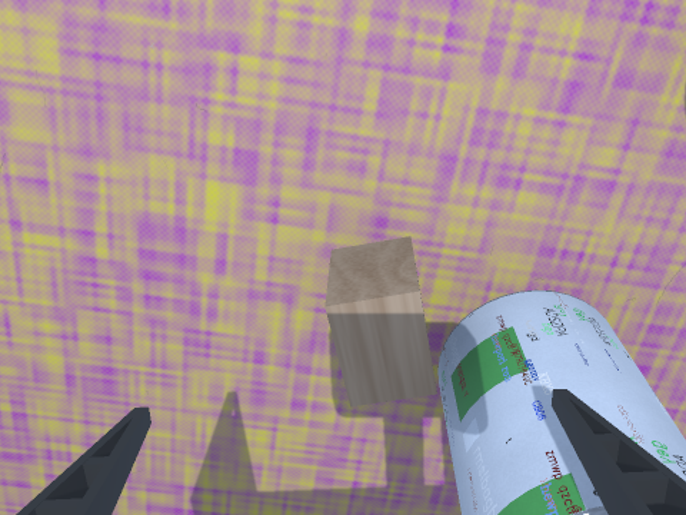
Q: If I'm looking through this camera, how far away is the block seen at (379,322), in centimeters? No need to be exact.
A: 20 cm
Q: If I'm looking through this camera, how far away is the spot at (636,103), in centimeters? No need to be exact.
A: 20 cm
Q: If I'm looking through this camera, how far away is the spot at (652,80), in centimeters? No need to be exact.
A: 20 cm
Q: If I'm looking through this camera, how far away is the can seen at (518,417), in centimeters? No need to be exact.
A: 18 cm
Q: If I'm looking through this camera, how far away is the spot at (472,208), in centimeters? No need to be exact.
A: 22 cm
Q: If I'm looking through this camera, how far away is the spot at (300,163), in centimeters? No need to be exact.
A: 22 cm
